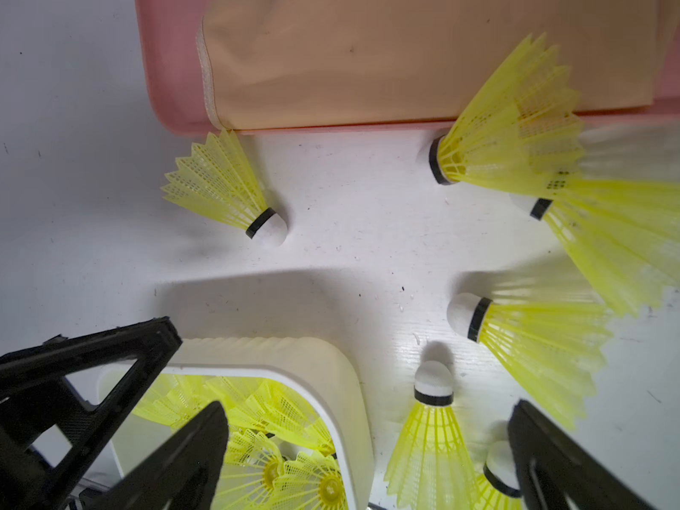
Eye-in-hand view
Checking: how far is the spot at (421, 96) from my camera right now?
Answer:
Around 165 mm
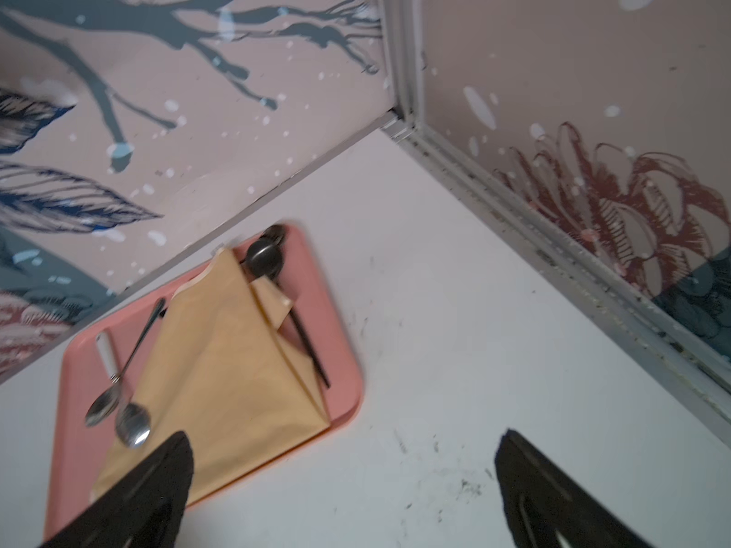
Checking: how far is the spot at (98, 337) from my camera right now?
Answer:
Around 408 mm
